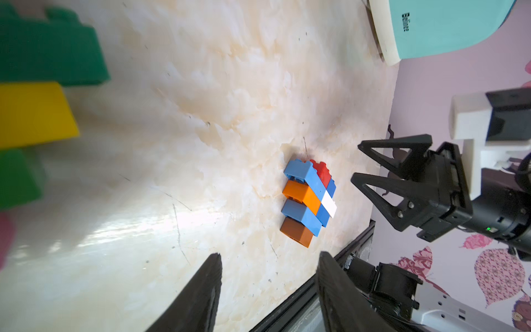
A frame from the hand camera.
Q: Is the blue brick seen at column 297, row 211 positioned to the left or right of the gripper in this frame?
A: That's right.
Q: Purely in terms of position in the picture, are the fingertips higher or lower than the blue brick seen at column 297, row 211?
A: In the picture, the fingertips appear lower than the blue brick seen at column 297, row 211.
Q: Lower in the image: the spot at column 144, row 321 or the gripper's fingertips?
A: The spot at column 144, row 321 is lower in the image.
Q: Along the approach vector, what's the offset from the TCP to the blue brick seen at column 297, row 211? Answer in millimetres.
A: 112 millimetres ahead.
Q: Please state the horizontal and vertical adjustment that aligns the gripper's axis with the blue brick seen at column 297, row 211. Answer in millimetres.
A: It's 37 millimetres right and 66 millimetres down.
